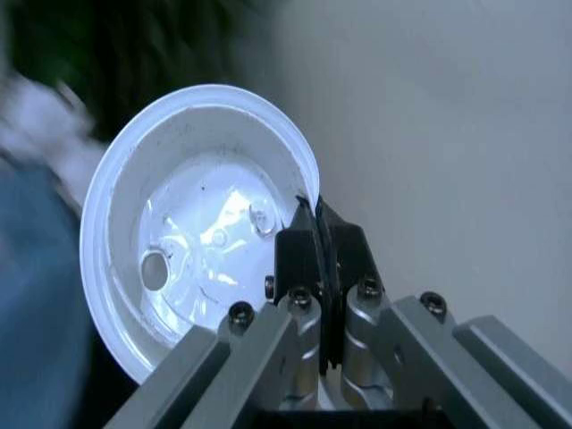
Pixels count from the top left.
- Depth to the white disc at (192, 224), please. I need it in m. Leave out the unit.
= 0.159
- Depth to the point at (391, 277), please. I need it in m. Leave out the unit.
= 0.283
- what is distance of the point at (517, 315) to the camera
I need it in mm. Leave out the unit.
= 243
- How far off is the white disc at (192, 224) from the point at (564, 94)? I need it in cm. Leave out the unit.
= 27.3
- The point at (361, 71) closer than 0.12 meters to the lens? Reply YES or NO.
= NO.
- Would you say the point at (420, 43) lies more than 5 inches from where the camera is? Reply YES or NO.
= YES.
